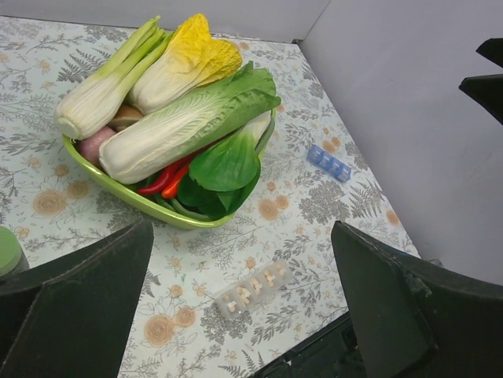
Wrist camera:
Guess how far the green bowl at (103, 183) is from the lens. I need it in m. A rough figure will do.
0.41 m
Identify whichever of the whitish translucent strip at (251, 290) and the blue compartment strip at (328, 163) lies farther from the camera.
the blue compartment strip
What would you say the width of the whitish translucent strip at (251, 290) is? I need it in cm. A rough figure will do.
4 cm
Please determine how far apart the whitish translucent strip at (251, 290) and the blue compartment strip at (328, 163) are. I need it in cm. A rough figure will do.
37 cm
